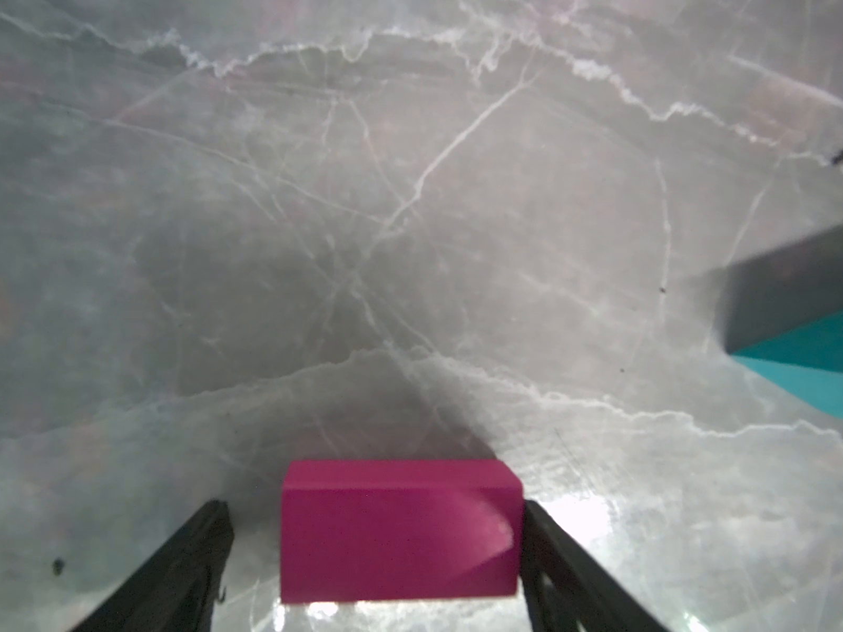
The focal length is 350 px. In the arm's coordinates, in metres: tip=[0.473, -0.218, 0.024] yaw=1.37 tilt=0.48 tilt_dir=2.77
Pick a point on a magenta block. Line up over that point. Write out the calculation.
Magenta block: pixel (398, 530)
Spot straight below the gripper: (382, 517)
Error right in the picture ≈ 0.002 m
Error up in the picture ≈ 0.004 m
Picture right, in the arm's axes = (cos(yaw), sin(yaw)) = (cos(1.37), sin(1.37)) = (0.199, 0.980)
Picture up, in the arm's axes = (-sin(yaw), cos(yaw)) = (-0.980, 0.199)
Move = error right × picture right + error up × picture up = 0.002 × (0.199, 0.980) + 0.004 × (-0.980, 0.199) = (-0.004, 0.003) m
New position = tip + move = (0.473, -0.218) + (-0.004, 0.003) = (0.469, -0.215) m
Length of the move = √((-0.004)² + 0.003²) = 0.005 m
Already lined up (within 0.02 m)? 0.005 < 0.02, so yes
